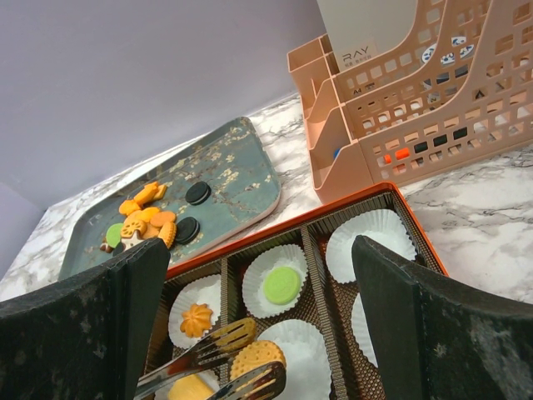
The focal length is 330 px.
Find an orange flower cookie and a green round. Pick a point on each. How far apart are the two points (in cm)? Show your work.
Orange flower cookie: pixel (196, 318), depth ≈ 39.0 cm
Green round: pixel (281, 282), depth ≈ 37.3 cm
Gap in the image plane ≈ 11.2 cm
Depth gap = 39.0 - 37.3 = 1.7 cm
Straight-line distance = sqrt(gap in the image plane^2 + depth gap^2) = sqrt(11.2^2 + 1.7^2) = 11.3 cm
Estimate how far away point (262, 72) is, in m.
0.651
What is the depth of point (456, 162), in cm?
37.2
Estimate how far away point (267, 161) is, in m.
0.535
